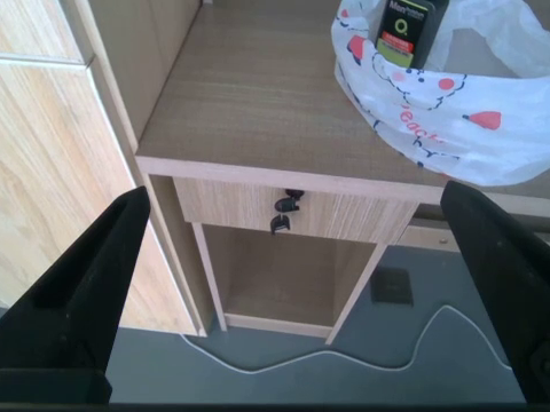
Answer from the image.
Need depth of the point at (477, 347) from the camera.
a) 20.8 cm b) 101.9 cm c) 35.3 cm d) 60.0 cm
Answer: b
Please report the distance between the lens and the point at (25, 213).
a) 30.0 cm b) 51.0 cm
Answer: b
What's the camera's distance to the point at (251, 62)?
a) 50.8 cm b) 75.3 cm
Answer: a
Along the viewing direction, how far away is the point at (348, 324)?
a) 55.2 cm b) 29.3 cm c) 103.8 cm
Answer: c
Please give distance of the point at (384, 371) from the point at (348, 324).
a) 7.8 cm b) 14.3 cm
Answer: b
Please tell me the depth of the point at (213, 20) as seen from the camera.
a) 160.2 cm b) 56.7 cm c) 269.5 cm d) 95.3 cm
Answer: b
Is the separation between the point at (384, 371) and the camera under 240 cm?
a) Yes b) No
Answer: a
